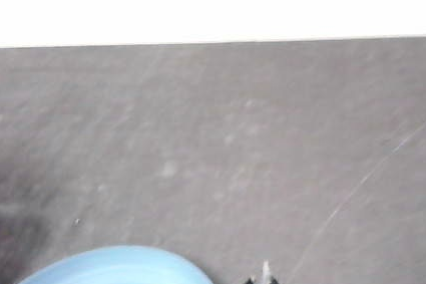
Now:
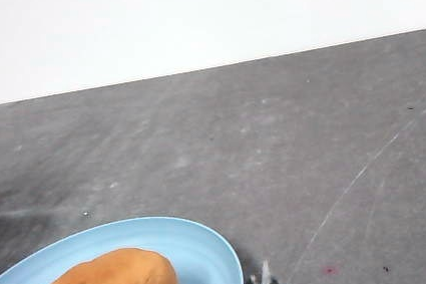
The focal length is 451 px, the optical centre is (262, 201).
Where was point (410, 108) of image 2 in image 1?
[385, 142]
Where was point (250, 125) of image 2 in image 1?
[234, 134]
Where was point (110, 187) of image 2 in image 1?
[99, 189]
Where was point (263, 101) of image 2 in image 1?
[247, 103]
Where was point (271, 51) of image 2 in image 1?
[258, 35]
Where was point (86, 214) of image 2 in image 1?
[77, 221]
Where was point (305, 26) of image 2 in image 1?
[295, 16]
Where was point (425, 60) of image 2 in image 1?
[405, 81]
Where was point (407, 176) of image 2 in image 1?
[373, 225]
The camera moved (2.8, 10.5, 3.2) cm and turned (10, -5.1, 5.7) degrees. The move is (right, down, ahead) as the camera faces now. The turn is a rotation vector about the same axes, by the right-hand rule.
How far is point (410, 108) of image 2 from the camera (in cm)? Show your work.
Match in image 1: (385, 142)
Lens distortion: small
Without the rotation = (385, 142) rotated by (-10, 5.1, -5.7) degrees = (425, 206)
Disparity in y = 206 - 108 = 98 px
Pixels from centre = 206 - 201 = 5 px
Depth = (focal length * move down - pixels from centre * move ahead) / disparity = (451 * 10.5 - 5 * 3.2) / 98 = (4735.5 - 16) / 98 = 4719.5 / 98 = 48.2 cm
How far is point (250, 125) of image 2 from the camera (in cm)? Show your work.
Match in image 1: (234, 134)
Lens distortion: small
Without the rotation = (234, 134) rotated by (-10, 5.1, -5.7) degrees = (272, 214)
Disparity in y = 214 - 125 = 89 px
Pixels from centre = 214 - 201 = 13 px
Depth = (focal length * move down - pixels from centre * move ahead) / disparity = (451 * 10.5 - 13 * 3.2) / 89 = (4735.5 - 41.6) / 89 = 4693.9 / 89 = 52.7 cm
